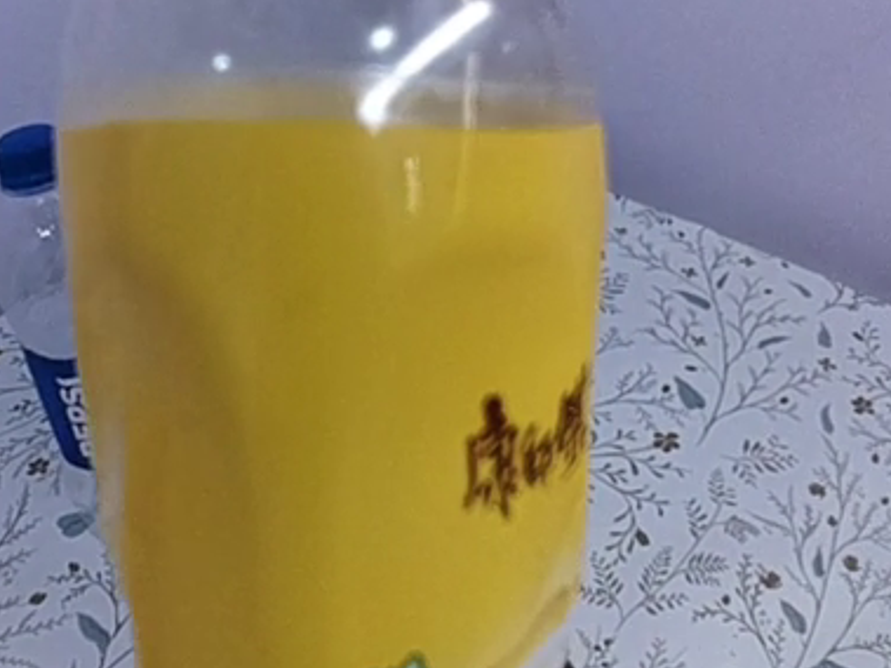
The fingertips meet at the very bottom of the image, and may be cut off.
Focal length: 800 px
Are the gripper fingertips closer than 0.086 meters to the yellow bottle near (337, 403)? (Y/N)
Y
